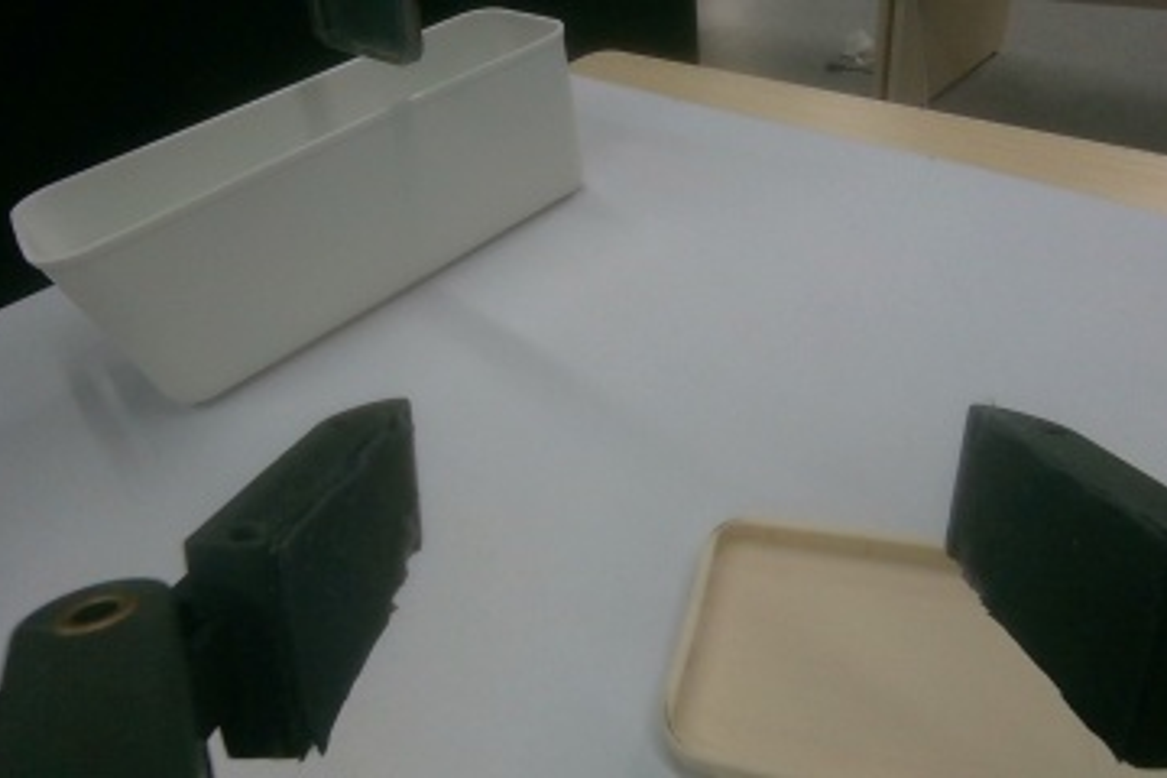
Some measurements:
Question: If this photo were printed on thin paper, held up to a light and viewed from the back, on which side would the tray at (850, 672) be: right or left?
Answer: left

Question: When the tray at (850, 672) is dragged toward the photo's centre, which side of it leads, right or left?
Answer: left

